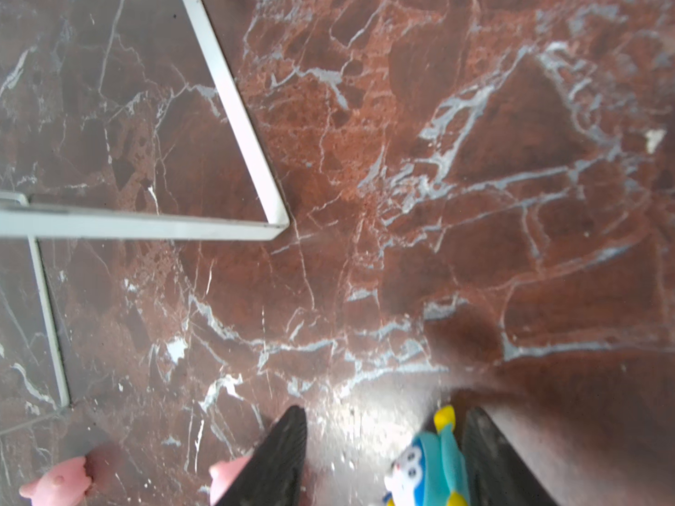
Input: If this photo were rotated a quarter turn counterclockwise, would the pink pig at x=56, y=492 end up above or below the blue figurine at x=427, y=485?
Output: below
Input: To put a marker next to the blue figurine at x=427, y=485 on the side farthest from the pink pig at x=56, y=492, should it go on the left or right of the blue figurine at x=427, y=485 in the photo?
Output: right
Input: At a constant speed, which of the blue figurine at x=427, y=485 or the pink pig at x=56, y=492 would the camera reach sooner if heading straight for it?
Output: the blue figurine
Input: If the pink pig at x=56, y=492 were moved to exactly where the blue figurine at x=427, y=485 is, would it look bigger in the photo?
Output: yes
